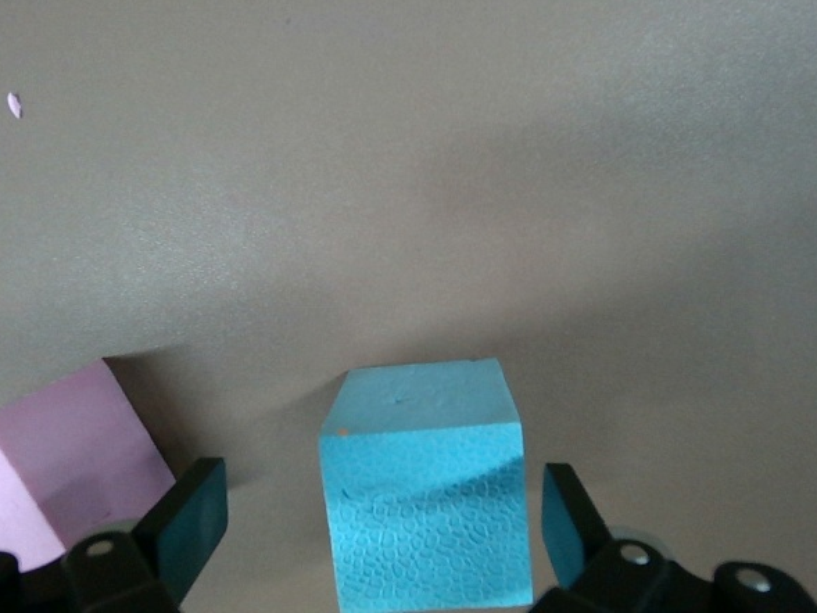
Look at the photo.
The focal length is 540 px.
With col = 1 - int(2 * x / width), which index would the pink block at pixel (68, 463) get, column 1 or column 0?
=> Column 1.
Which half, top or bottom, does the pink block at pixel (68, 463) occupy after the frame is given a three-quarter turn clockwise?
=> Bottom.
